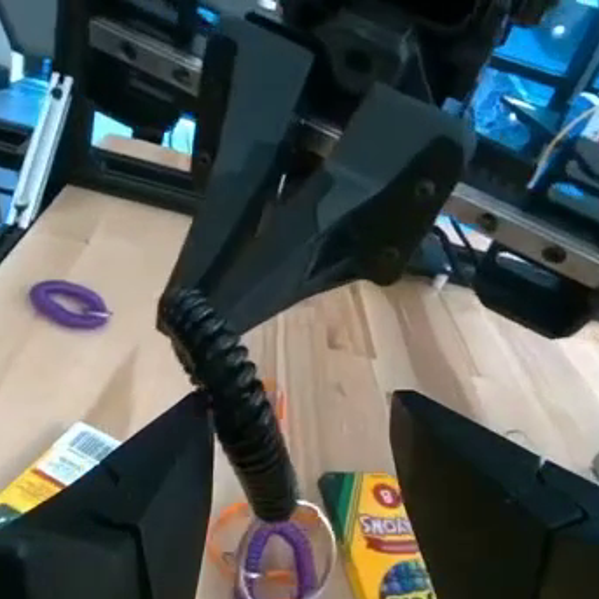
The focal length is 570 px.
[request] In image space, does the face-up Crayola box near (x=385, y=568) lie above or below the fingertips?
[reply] below
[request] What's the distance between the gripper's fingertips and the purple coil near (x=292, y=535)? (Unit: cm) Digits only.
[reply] 20.9
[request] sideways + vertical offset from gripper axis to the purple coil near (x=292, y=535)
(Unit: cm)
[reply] right 0.5; down 15.7
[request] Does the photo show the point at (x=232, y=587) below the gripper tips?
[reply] yes
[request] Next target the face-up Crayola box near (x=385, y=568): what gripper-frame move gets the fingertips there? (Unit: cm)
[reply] right 5.5; down 17.7; forward 13.5
